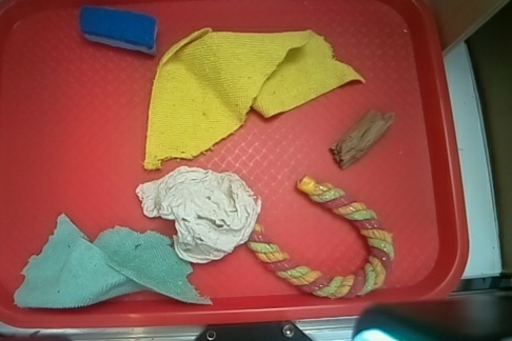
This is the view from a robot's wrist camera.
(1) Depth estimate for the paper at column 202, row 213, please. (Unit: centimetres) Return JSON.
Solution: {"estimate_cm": 25.1}
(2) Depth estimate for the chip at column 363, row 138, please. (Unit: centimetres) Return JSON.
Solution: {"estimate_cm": 29.0}
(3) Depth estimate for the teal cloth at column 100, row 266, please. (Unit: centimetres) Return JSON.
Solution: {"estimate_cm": 26.0}
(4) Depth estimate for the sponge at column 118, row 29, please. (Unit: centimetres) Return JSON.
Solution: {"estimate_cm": 29.3}
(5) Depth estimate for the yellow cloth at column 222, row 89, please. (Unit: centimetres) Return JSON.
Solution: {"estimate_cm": 29.0}
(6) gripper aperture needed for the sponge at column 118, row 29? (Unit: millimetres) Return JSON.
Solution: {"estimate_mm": 33}
